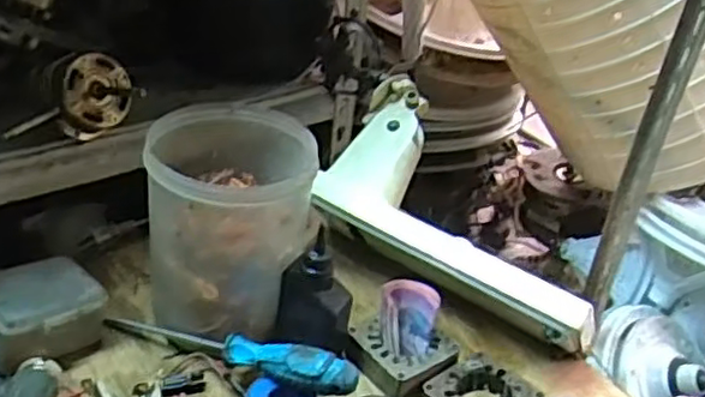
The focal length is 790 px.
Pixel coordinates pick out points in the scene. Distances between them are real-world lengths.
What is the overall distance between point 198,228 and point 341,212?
19.2cm

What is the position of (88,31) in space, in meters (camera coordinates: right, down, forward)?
(-0.270, -0.171, 0.803)

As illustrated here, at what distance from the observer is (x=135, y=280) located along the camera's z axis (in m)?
0.750

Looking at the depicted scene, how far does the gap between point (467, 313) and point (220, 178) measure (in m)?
0.269

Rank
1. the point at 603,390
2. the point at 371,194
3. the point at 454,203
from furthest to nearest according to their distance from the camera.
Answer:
the point at 454,203, the point at 371,194, the point at 603,390

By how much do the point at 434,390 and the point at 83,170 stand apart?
0.398 meters

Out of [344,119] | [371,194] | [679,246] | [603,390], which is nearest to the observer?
[603,390]

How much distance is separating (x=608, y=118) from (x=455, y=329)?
0.270m

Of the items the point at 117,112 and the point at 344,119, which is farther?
the point at 344,119

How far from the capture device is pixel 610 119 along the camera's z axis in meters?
0.806

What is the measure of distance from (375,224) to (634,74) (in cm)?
29.7

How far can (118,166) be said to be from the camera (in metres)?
0.792

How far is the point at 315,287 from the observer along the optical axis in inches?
25.52

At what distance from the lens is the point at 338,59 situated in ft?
2.848

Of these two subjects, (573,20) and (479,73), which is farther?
(479,73)

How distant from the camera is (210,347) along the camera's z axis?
0.676 m

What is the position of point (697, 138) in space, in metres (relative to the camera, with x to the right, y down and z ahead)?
(0.356, -0.062, 0.815)

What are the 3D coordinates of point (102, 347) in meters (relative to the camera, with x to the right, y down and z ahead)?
(-0.214, 0.127, 0.679)

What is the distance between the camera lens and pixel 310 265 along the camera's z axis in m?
0.643

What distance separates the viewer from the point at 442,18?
1040 mm

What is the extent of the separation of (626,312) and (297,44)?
47.2cm

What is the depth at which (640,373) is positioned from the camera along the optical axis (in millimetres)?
792

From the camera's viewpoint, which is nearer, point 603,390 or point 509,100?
point 603,390
